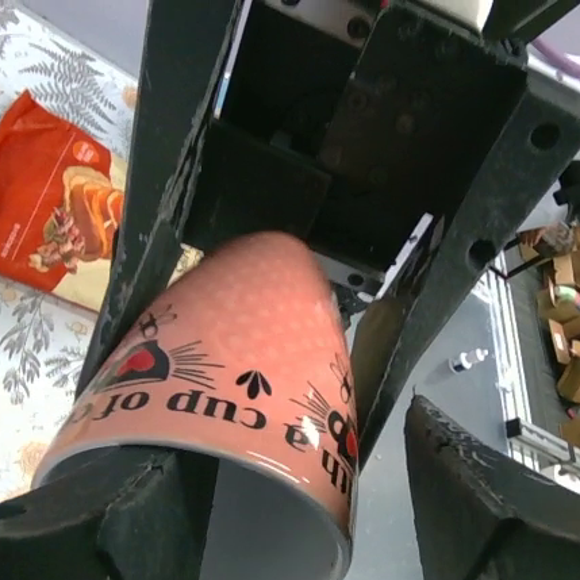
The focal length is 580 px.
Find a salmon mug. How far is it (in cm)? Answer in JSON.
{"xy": [225, 384], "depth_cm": 11.5}
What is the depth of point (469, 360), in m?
0.869
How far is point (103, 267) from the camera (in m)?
0.516
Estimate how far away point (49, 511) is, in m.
0.073
